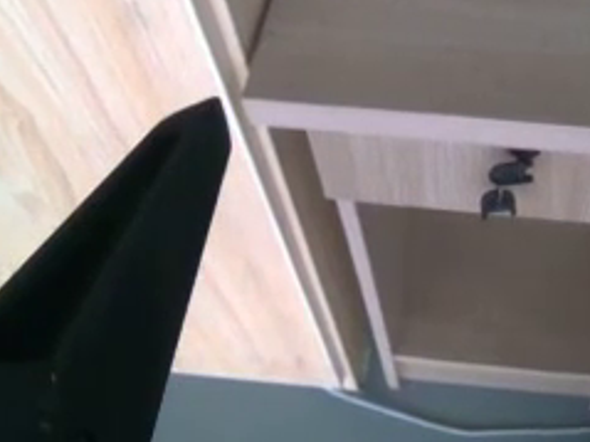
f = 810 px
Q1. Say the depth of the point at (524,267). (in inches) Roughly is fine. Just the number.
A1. 41

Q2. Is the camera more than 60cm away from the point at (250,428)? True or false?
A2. True

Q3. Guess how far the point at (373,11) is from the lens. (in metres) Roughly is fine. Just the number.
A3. 0.51

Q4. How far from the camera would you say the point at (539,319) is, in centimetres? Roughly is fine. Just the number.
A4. 101

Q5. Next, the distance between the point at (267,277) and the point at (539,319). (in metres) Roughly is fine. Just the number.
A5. 0.41

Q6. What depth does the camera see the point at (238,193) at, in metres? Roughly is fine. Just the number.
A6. 0.63

